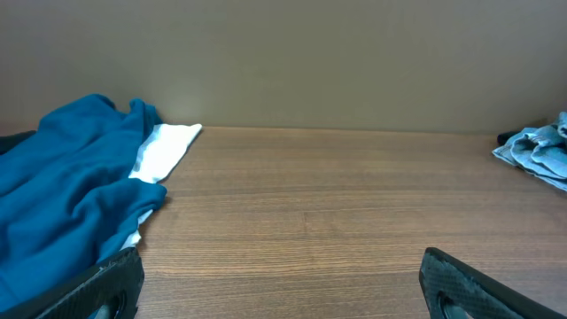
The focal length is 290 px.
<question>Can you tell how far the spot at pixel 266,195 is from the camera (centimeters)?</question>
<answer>41.4 cm from the camera.</answer>
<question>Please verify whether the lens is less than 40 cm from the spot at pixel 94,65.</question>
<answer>no</answer>
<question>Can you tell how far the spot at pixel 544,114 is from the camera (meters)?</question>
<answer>The camera is 0.678 m from the spot at pixel 544,114.</answer>
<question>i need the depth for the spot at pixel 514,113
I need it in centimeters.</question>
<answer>The camera is 66.8 cm from the spot at pixel 514,113.</answer>
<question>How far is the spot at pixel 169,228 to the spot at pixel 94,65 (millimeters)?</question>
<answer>376 mm or so.</answer>
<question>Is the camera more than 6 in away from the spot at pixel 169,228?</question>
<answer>yes</answer>
